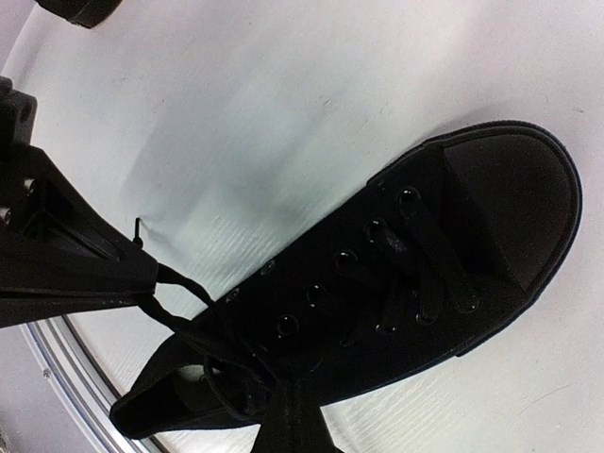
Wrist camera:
Q: Which has the lower depth value, the point at 377,37 or the point at 535,315?
A: point at 535,315
Q: How far are the point at 162,31 and the point at 268,117 from each other? Give it in centimeters. A rough figure will do. Number only.
A: 13
Q: closer to camera: the point at 162,31 or the point at 370,262?
A: point at 370,262
Q: distance from camera to the point at 268,117? Give it in centimeters. A rough figure will do. Number only.
A: 18
Q: Say how far the point at 494,109 is from the point at 370,262. Give it in centimeters. A rough figure will do. Number only.
A: 11
